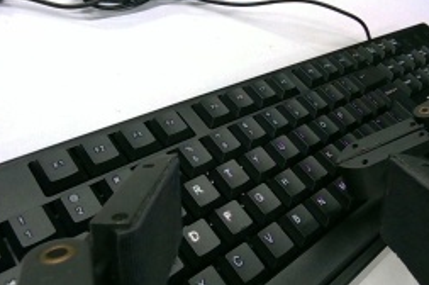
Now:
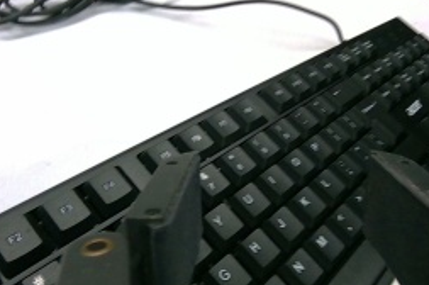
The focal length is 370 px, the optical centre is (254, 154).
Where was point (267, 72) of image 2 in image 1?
[300, 60]
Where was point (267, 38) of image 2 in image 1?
[301, 33]
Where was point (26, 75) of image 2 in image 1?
[103, 46]
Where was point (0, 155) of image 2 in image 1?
[83, 102]
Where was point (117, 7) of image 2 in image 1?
[176, 1]
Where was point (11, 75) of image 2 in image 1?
[91, 45]
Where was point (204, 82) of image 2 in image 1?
[246, 63]
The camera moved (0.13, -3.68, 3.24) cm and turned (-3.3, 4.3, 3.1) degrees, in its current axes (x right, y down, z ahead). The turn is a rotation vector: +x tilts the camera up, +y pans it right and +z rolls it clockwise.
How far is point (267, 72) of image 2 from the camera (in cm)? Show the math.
In image 1: (300, 60)
Lens distortion: small
With the camera's turn undone = (300, 60) rotated by (3.3, -4.3, -3.1) degrees = (267, 36)
Disparity in y = 36 - 72 = -36 px
Pixels from centre = 36 - 154 = -118 px
Depth = (focal length * move down - pixels from centre * move ahead) / disparity = (370 * (-3.68) - (-118) * 3.24) / (-36) = (-1361.6 - (-382.32)) / (-36) = -979.28 / (-36) = 27.2 cm
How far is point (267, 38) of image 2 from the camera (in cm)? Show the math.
In image 1: (301, 33)
Lens distortion: small
With the camera's turn undone = (301, 33) rotated by (3.3, -4.3, -3.1) degrees = (266, 8)
Disparity in y = 8 - 38 = -30 px
Pixels from centre = 8 - 154 = -146 px
Depth = (focal length * move down - pixels from centre * move ahead) / disparity = (370 * (-3.68) - (-146) * 3.24) / (-30) = (-1361.6 - (-473.04)) / (-30) = -888.56 / (-30) = 29.6 cm
